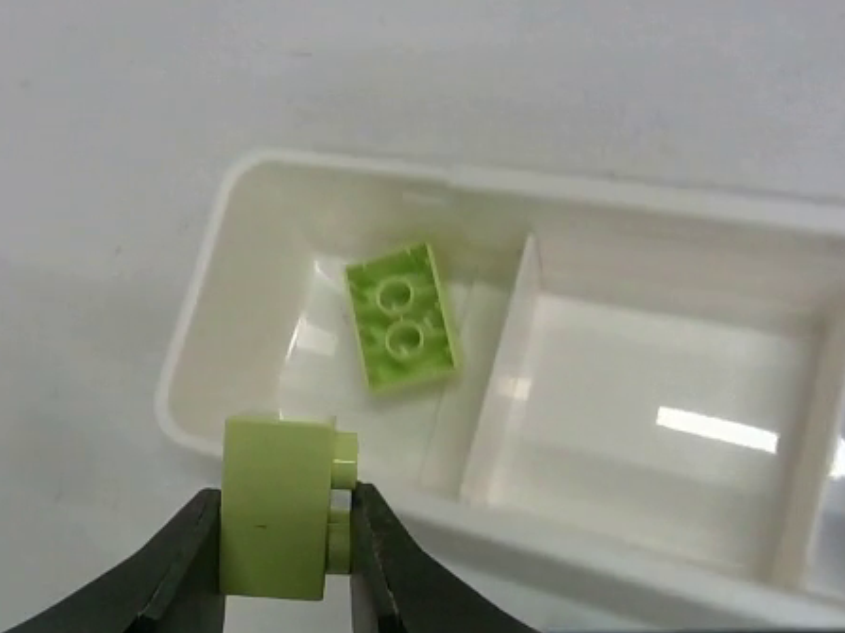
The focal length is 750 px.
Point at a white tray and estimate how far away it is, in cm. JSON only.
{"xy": [658, 420], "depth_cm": 23.5}
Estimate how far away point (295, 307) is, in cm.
28.7
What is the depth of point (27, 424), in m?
0.33
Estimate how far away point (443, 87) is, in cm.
28.7
